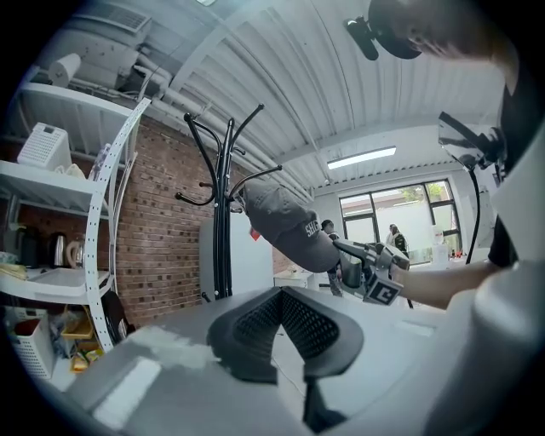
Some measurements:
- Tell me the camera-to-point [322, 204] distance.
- 3.63 meters
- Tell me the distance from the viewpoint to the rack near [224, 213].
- 0.36 meters
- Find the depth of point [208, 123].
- 1.10 meters
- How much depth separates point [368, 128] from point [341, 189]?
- 1.83 meters
